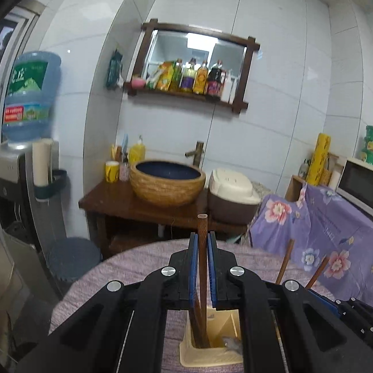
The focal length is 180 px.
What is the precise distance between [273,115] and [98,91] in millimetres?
1047

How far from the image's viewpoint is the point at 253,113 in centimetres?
100.7

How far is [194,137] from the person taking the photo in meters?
1.064

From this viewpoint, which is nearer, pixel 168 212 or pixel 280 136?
pixel 168 212

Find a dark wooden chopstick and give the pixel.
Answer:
(202,258)

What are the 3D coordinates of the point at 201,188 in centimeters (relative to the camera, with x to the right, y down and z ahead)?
(7.4, 1.0, 83.6)

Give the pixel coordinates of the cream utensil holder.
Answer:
[211, 353]

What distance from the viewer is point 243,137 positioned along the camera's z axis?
1064 millimetres

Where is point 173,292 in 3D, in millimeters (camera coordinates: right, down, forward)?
(-7, 47, 68)

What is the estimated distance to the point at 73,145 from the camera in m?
0.670

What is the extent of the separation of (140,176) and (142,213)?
6.18 inches

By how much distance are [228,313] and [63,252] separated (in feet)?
2.736

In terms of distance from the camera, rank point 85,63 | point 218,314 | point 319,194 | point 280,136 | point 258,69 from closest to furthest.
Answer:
point 218,314 < point 85,63 < point 319,194 < point 258,69 < point 280,136

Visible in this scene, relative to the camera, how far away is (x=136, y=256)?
467 millimetres

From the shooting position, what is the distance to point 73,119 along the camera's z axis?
0.630m

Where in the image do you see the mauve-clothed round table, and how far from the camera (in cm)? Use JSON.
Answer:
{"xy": [133, 267], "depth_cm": 42.8}

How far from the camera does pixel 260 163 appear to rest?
1.121 meters

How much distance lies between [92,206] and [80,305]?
49.7cm

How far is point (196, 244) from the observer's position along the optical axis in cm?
10.5

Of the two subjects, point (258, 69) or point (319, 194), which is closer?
point (319, 194)
